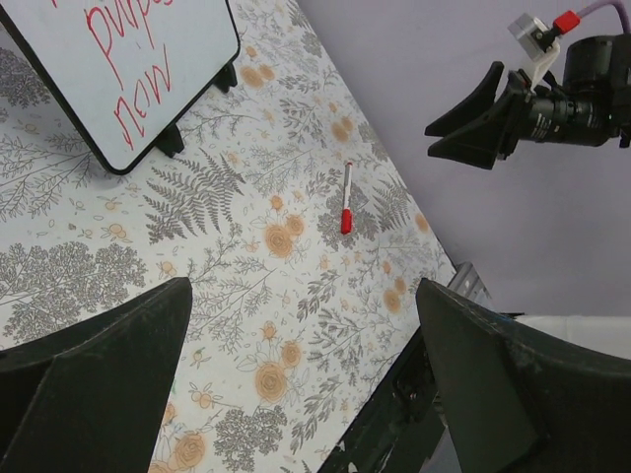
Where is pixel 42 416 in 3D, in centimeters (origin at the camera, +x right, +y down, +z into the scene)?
(-4.6, 3.1, 6.6)

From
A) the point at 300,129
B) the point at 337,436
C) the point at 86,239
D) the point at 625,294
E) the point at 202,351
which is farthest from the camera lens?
the point at 625,294

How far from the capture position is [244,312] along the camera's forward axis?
0.43m

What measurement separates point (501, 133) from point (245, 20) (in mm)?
437

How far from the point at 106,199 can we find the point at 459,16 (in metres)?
0.64

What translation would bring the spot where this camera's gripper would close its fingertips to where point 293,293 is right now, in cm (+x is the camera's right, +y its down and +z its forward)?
(-1.7, 4.8, 33.2)

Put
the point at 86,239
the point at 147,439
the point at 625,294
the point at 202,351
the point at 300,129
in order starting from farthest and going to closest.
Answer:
1. the point at 625,294
2. the point at 300,129
3. the point at 202,351
4. the point at 86,239
5. the point at 147,439

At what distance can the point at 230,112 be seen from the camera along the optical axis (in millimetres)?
525

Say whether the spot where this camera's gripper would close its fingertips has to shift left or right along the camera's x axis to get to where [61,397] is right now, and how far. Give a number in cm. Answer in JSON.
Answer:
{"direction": "left", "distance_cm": 4.5}

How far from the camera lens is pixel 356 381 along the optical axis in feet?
1.62

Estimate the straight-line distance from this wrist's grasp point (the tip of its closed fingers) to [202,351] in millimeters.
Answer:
268

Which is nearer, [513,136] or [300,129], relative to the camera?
[513,136]

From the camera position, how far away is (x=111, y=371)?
0.295 ft

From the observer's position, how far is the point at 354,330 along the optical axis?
52.6 centimetres

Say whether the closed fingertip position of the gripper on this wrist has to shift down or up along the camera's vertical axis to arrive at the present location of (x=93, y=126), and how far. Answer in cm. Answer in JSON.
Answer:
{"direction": "up", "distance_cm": 11.7}

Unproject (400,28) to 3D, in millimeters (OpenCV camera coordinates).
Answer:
(173, -394, 713)

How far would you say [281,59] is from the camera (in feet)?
2.13

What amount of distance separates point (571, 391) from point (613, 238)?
0.76 metres

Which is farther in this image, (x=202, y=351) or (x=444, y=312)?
(x=202, y=351)

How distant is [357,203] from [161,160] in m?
0.32

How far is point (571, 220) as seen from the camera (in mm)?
677

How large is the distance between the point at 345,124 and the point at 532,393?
2.212 feet

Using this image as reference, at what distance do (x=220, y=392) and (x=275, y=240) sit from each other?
19.4 cm

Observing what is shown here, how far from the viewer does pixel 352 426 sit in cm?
46.7

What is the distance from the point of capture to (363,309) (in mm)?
554

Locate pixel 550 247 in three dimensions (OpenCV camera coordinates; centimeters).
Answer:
(45.4, 1.5, 71.6)

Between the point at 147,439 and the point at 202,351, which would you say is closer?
the point at 147,439
